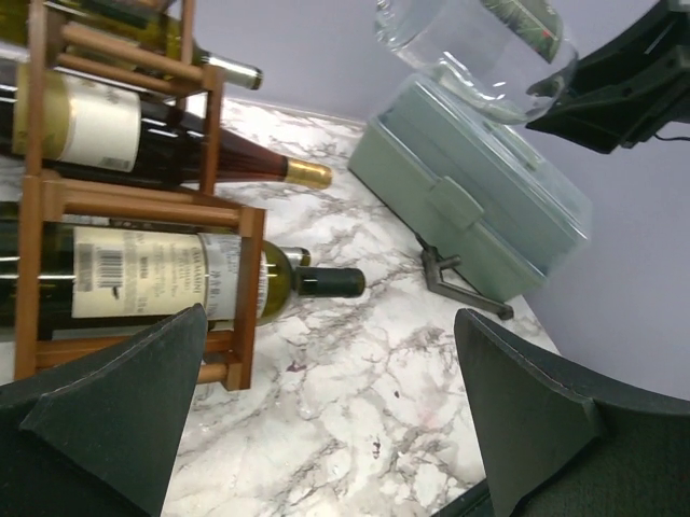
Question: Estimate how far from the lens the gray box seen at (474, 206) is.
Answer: Approximately 70.0 cm.

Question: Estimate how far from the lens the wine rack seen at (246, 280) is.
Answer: Approximately 28.4 cm.

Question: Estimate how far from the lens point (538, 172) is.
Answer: Approximately 72.5 cm.

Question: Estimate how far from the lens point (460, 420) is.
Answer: Approximately 59.4 cm.

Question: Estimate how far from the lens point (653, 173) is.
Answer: Approximately 75.9 cm.

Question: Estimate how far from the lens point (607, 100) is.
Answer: Approximately 34.6 cm.

